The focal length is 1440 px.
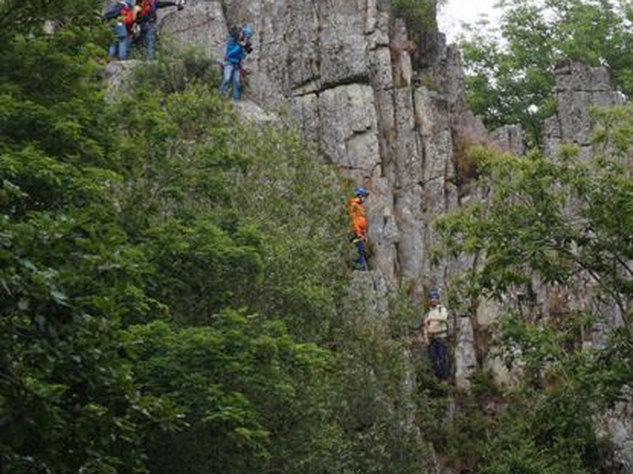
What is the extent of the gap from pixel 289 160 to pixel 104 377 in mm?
19827

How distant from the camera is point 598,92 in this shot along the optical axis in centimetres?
3928

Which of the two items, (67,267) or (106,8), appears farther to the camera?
(106,8)

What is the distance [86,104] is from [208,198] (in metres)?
4.49

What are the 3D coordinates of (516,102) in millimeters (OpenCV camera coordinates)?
(7152, -4804, 51342)

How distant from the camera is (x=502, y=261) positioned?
2506 centimetres

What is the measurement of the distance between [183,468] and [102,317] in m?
10.3

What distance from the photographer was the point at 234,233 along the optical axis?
75.4 ft

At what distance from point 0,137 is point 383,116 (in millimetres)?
21064

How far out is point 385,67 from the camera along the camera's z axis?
39.6 metres

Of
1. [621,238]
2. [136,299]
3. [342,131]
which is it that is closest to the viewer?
[136,299]

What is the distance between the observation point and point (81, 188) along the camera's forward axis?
17942mm

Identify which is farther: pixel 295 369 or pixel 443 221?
pixel 443 221

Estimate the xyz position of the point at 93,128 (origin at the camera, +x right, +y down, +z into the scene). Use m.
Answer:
(-3.22, -1.57, 20.81)

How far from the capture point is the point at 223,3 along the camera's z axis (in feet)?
137

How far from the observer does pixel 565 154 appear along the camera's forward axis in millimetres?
25511

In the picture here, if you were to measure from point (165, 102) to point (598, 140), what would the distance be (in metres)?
8.95

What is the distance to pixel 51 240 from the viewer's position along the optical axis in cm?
999

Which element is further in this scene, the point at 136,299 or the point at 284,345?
the point at 284,345

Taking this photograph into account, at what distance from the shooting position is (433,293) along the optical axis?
32.7 metres

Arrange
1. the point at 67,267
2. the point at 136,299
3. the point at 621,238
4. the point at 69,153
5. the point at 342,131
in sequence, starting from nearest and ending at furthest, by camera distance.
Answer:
the point at 67,267, the point at 136,299, the point at 69,153, the point at 621,238, the point at 342,131

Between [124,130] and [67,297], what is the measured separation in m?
15.6

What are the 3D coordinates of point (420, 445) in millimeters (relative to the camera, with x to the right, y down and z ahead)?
(2008, 4044, 27837)
